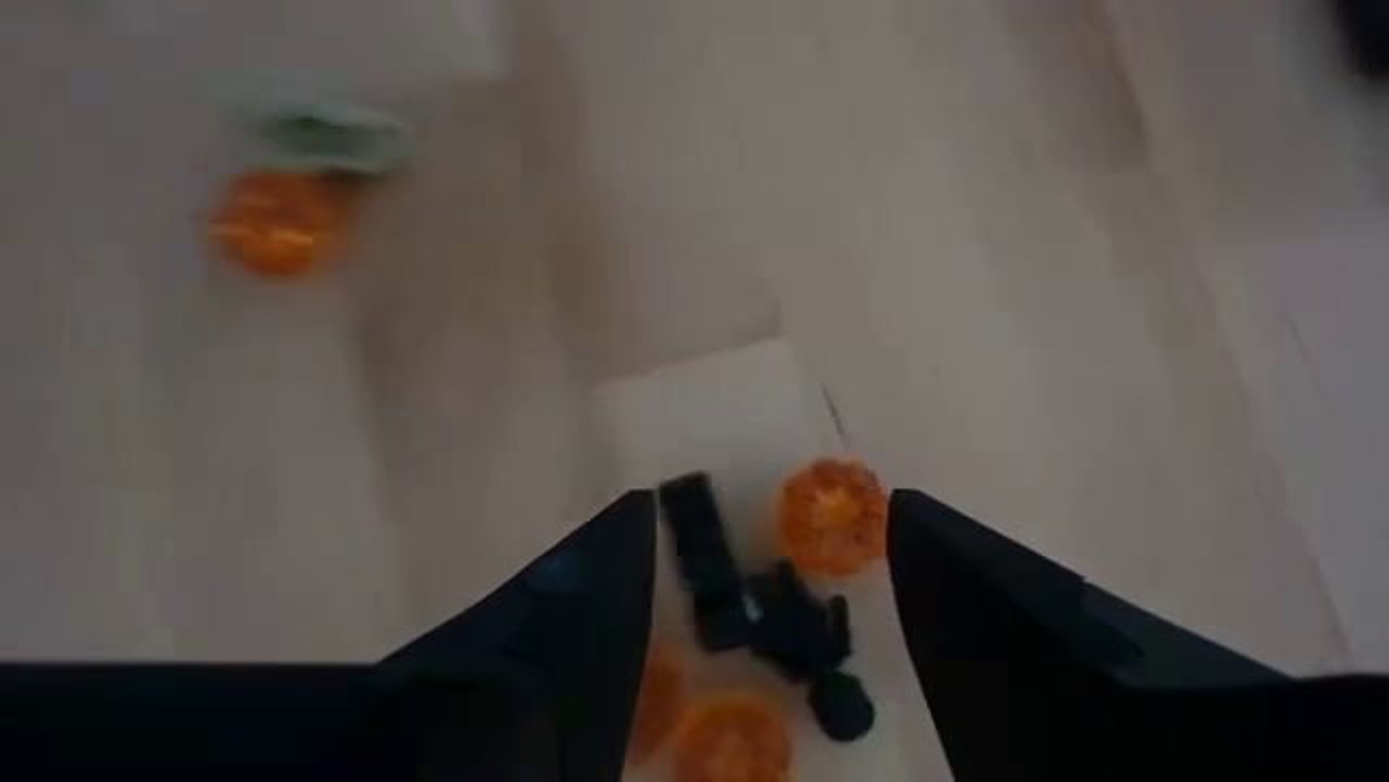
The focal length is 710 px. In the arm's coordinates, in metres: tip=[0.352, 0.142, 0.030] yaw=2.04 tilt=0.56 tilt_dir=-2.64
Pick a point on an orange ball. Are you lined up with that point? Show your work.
Orange ball: at (832, 500)
Spot straight below the gripper: (757, 519)
Gap right in the picture: about 0.015 m
Gap up in the picture: about 0.003 m
Picture right, in the arm's axes = (cos(yaw), sin(yaw)) = (cos(2.04), sin(2.04)) = (-0.452, 0.892)
Picture up, in the arm's axes = (-sin(yaw), cos(yaw)) = (-0.892, -0.452)
Move = gap right * picture right + gap up * picture up = 0.015 * (-0.452, 0.892) + 0.003 * (-0.892, -0.452) = (-0.009, 0.012) m
Goal = tip + move = (0.352, 0.142) + (-0.009, 0.012) = (0.343, 0.154) m
Length of the move = sqrt((-0.009)^2 + 0.012^2) = 0.015 m
Lined up (within 0.02 m)? 0.015 < 0.02, so yes
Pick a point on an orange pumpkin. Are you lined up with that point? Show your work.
Orange pumpkin: at (734, 737)
Spot straight below the gripper: (757, 519)
Gap right in the picture: about -0.005 m
Gap up in the picture: about -0.041 m
Picture right, in the arm's axes = (cos(yaw), sin(yaw)) = (cos(2.04), sin(2.04)) = (-0.452, 0.892)
Picture up, in the arm's axes = (-sin(yaw), cos(yaw)) = (-0.892, -0.452)
Move = gap right * picture right + gap up * picture up = -0.005 * (-0.452, 0.892) + (-0.041) * (-0.892, -0.452) = (0.039, 0.014) m
Goal = tip + move = (0.352, 0.142) + (0.039, 0.014) = (0.391, 0.156) m
Length of the move = sqrt(0.039^2 + 0.014^2) = 0.041 m
Lined up (within 0.02 m)? 0.041 >= 0.02, so no
